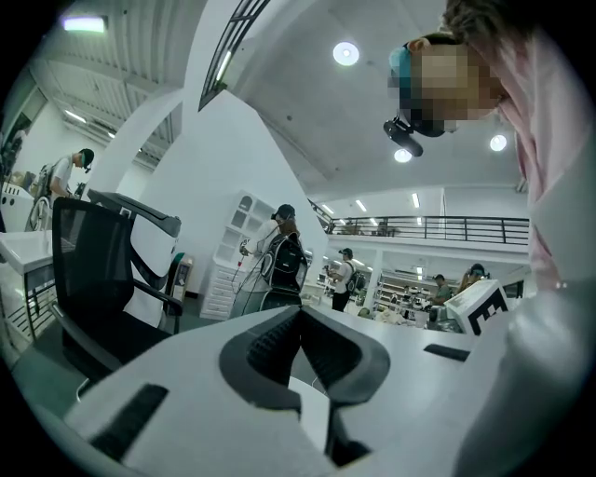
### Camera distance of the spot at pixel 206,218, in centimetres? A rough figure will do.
188 centimetres

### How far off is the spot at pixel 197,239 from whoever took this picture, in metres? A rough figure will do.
1.82 metres

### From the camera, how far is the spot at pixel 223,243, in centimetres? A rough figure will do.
194 centimetres

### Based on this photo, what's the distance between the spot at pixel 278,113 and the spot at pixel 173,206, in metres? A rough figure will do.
5.07 metres

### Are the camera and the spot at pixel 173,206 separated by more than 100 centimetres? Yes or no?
Yes

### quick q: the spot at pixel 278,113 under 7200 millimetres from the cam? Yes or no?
Yes

